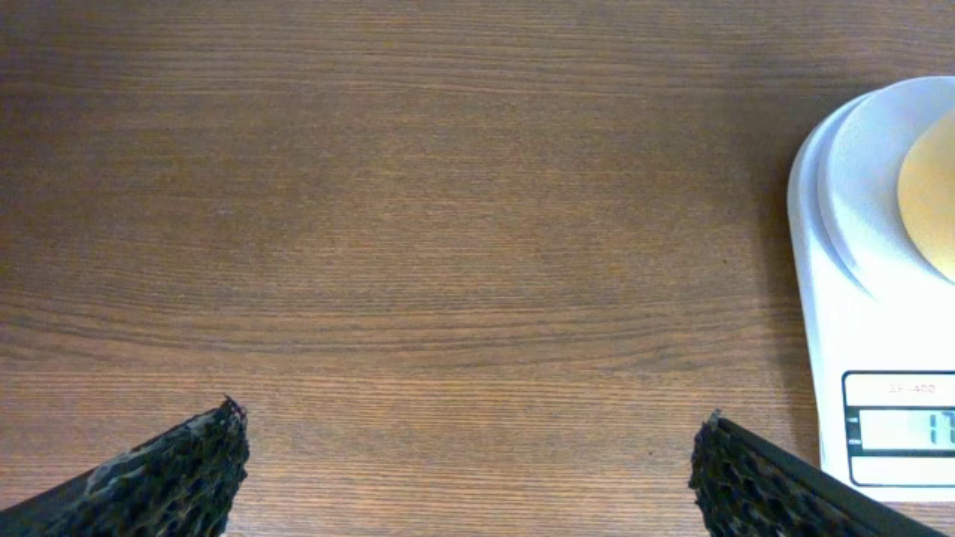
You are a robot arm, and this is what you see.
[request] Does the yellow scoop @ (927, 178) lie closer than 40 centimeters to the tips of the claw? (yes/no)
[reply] Yes
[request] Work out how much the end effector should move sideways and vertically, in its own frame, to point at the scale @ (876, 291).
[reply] 20.0 centimeters to the right and 4.4 centimeters down
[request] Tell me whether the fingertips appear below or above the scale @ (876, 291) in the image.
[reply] Below
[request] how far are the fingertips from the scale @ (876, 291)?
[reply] 24.9 centimeters
